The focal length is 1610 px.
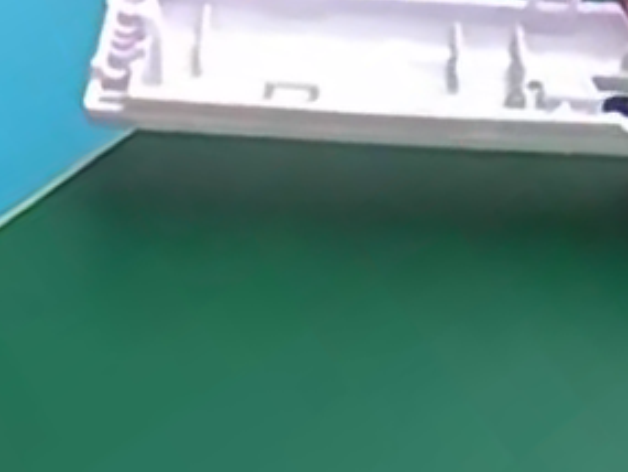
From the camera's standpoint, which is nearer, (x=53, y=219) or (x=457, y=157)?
(x=457, y=157)

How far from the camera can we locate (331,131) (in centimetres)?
29.2

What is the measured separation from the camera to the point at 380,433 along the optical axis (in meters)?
0.33

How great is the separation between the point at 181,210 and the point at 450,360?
0.199 ft

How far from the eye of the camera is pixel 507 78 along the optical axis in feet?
1.01

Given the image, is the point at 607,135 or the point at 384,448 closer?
the point at 607,135

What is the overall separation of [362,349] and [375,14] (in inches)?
2.62

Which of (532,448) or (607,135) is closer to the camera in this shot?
(607,135)

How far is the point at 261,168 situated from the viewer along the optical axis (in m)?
0.31

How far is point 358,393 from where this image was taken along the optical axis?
1.069 ft

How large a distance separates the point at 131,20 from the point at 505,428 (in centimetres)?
10.7

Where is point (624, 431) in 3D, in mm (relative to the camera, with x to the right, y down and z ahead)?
(59, 37, 306)

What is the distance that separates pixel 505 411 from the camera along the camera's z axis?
31.6cm

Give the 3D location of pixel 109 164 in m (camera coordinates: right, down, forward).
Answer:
(-0.040, -0.014, 0.316)

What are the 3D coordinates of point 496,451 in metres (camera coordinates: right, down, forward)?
(0.036, 0.043, 0.319)

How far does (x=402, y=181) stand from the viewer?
1.000 ft

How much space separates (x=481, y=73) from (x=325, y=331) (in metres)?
0.06

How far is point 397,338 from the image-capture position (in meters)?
0.32

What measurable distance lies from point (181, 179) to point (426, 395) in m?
0.07

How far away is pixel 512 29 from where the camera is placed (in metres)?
0.31

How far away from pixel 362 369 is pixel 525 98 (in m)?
0.07
